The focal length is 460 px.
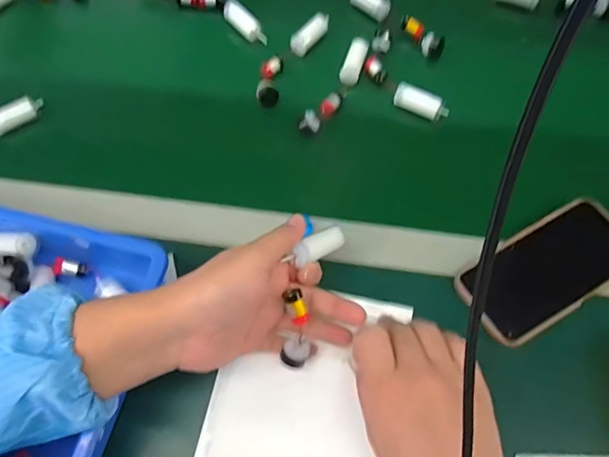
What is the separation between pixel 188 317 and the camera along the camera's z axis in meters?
0.283

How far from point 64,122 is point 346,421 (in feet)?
2.737

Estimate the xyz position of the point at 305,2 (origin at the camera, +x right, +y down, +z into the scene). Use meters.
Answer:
(0.002, -0.398, 0.816)

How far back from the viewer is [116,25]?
0.879 m

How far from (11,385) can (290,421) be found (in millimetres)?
199

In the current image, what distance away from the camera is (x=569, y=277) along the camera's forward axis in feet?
1.374

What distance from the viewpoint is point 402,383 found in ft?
1.013

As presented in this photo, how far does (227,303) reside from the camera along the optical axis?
0.967 ft

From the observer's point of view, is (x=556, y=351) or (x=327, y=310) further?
(x=556, y=351)

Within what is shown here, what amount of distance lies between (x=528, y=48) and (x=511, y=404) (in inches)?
16.51

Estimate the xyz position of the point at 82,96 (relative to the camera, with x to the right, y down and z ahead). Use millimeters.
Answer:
(-446, -265, 911)

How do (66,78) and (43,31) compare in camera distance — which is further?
(66,78)

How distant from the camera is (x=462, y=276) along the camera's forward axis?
0.412 meters

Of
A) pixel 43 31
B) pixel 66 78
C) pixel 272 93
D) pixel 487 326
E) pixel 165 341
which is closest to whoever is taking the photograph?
pixel 165 341

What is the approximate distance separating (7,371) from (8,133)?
349mm

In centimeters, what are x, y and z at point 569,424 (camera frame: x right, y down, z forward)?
(21.4, 15.9, 37.7)

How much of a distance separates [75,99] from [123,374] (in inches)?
31.10

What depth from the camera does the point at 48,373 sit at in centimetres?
25.2

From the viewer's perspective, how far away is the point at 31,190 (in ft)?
1.611

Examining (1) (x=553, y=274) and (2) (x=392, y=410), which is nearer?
(2) (x=392, y=410)

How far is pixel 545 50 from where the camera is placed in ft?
1.848

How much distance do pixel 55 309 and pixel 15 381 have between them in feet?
0.153

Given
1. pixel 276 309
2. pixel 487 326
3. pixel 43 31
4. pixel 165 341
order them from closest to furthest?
1. pixel 165 341
2. pixel 276 309
3. pixel 487 326
4. pixel 43 31
